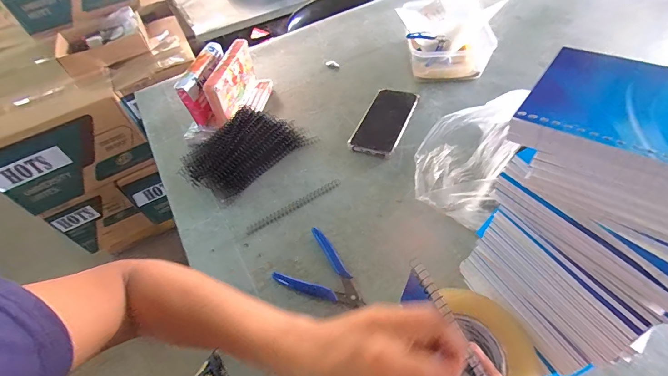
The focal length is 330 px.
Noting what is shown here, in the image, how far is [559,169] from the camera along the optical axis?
20.6 centimetres

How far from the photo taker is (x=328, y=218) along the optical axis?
483 millimetres

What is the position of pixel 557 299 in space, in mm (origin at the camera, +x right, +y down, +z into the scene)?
(193, 96, 288)

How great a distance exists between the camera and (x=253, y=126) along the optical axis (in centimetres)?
57.3

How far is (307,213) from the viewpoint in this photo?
19.64 inches

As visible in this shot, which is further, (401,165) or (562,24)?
(562,24)

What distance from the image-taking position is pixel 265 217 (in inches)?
19.70

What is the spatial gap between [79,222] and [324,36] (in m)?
1.25

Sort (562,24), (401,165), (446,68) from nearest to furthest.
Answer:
(401,165) → (446,68) → (562,24)

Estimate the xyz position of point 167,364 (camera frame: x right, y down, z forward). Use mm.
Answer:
(-613, 648, 1224)

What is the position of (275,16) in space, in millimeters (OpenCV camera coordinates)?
(-249, -724, 1409)

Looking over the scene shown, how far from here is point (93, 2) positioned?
1713 millimetres

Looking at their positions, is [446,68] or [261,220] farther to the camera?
[446,68]

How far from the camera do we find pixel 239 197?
1.788 feet

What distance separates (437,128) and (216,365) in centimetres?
50.5

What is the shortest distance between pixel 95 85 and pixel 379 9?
1.01m

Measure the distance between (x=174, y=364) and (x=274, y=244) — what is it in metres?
1.07

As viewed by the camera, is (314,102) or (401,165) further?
(314,102)

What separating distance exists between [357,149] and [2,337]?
1.537 ft

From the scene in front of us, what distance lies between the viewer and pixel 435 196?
1.548 feet

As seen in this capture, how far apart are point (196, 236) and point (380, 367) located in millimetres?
389

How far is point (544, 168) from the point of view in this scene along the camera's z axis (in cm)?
21.2

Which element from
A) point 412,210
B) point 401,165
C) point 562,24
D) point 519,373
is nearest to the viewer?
point 519,373
